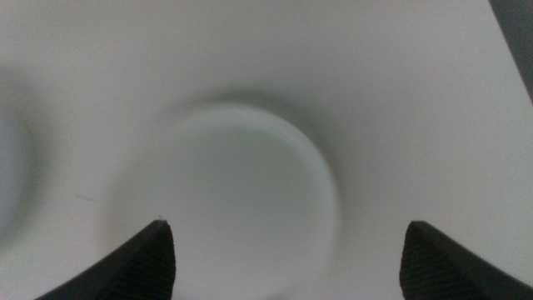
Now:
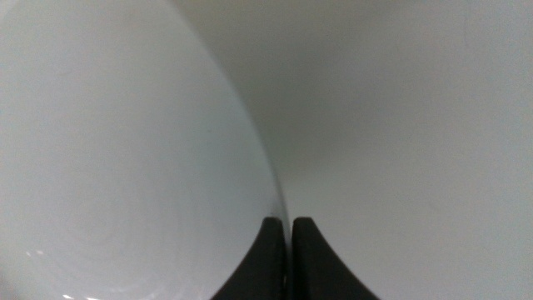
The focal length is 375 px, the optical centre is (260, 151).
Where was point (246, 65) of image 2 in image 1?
[273, 101]
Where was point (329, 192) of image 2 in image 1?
[312, 175]
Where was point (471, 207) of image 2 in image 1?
[390, 188]
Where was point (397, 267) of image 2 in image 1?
[349, 223]
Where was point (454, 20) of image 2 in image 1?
[381, 90]
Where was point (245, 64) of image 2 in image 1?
[272, 101]
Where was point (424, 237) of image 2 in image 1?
[364, 205]
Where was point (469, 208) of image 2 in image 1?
[389, 189]
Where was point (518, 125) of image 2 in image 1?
[413, 145]
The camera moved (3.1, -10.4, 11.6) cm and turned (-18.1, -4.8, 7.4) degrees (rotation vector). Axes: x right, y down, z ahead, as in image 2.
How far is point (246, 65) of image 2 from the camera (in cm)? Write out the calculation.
Same point in image 1: (273, 101)
Lens distortion: small
Without the rotation = (273, 101) rotated by (18.1, 4.8, -7.4) degrees = (292, -34)
Parallax in y = -34 − 65 = -99 px
Pixels from centre = -34 − 151 = -185 px
Depth = (focal length × move down − pixels from centre × move ahead) / parallax = (375 × (-10.4) − (-185) × 11.6) / (-99) = (-3900 − (-2146)) / (-99) = -1754 / (-99) = 17.7 cm
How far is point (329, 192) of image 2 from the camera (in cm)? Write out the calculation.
Same point in image 1: (312, 175)
Lens distortion: small
Without the rotation = (312, 175) rotated by (18.1, 4.8, -7.4) degrees = (342, 45)
Parallax in y = 45 − 192 = -147 px
Pixels from centre = 45 − 151 = -106 px
Depth = (focal length × move down − pixels from centre × move ahead) / parallax = (375 × (-10.4) − (-106) × 11.6) / (-147) = (-3900 − (-1229.6)) / (-147) = -2670.4 / (-147) = 18.2 cm
